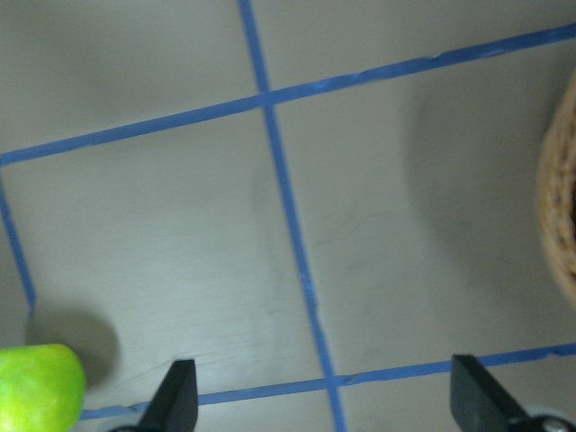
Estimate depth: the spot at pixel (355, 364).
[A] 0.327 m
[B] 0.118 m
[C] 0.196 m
[A] 0.327 m
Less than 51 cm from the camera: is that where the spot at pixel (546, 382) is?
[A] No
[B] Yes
[B] Yes
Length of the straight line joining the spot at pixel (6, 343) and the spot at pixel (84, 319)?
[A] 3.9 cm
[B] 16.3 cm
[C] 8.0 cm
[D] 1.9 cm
[C] 8.0 cm
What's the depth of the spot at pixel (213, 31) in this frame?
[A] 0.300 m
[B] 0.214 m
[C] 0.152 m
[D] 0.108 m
[A] 0.300 m
